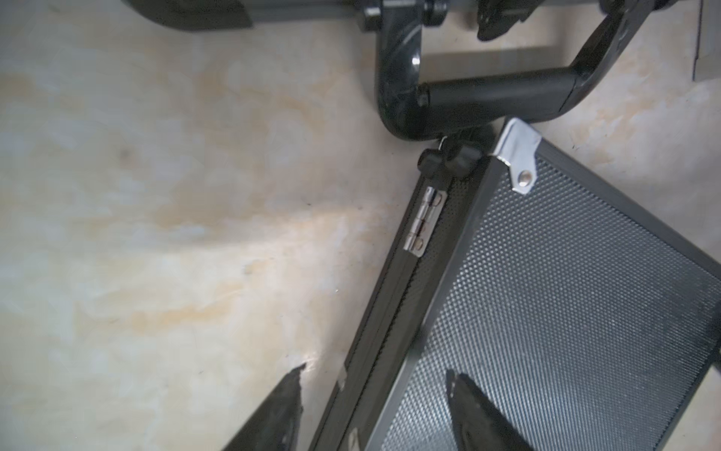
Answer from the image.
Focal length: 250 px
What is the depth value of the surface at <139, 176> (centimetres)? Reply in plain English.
The surface at <139, 176> is at a depth of 12.0 cm.

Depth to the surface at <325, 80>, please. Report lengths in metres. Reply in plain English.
In this image, the depth of the surface at <325, 80> is roughly 0.129 m.

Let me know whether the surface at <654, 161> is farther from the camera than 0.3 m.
no

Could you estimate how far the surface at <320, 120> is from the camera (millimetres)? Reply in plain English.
The surface at <320, 120> lies at roughly 132 mm from the camera.

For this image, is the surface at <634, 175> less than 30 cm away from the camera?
yes

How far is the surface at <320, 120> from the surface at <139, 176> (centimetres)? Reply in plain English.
The distance of the surface at <320, 120> from the surface at <139, 176> is about 9.0 cm.

